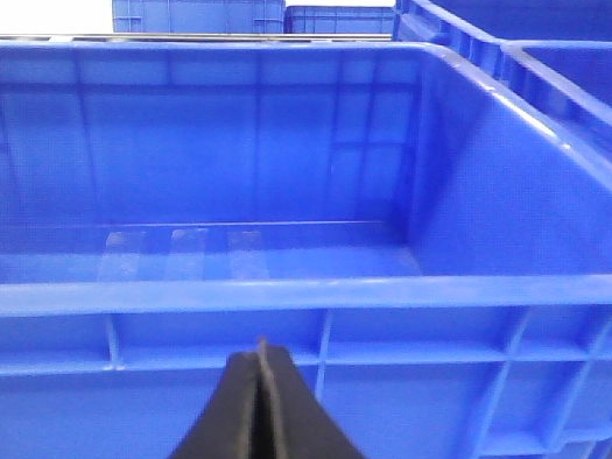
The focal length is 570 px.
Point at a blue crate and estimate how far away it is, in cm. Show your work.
Position in the image: (143, 7)
Edge pixels: (113, 7), (283, 8)
Size in pixels = √((283 − 113)² + (8 − 7)²) = 170 px
True size ≈ 41.9 cm
Depth = focal length × true size ÷ size in pixels = 570 × 41.9 ÷ 170 = 140.5 cm
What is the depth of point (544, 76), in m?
0.384
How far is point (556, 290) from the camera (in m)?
0.182
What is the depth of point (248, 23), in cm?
144.9
